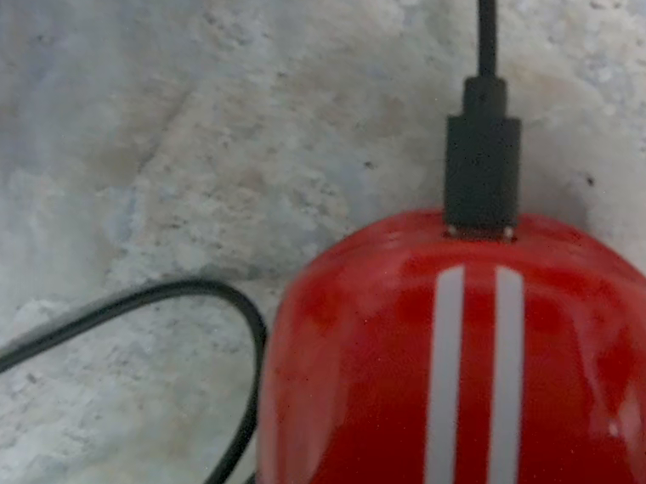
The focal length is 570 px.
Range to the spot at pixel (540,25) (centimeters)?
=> 7.6 centimeters, roughly.
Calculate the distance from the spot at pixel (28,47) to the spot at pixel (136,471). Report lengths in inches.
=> My estimate is 2.7 inches.
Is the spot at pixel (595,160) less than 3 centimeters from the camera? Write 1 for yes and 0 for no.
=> 0
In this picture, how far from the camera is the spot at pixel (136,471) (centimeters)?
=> About 11.8 centimeters from the camera.
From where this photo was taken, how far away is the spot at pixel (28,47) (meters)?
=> About 0.100 meters.
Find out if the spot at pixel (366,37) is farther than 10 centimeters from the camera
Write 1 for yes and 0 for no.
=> 0
